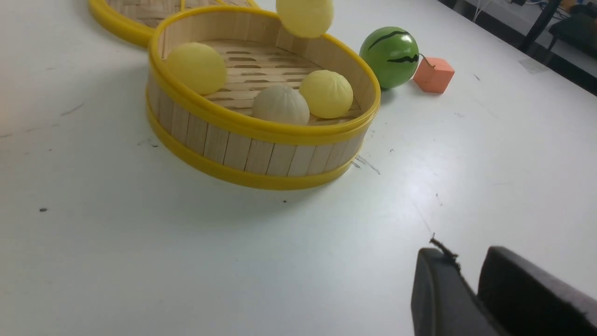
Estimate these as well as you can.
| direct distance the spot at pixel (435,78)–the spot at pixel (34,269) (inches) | 19.9 |
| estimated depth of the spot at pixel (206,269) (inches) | 11.3 |
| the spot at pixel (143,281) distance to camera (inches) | 10.5 |
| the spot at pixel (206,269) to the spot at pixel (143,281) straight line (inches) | 1.6 |
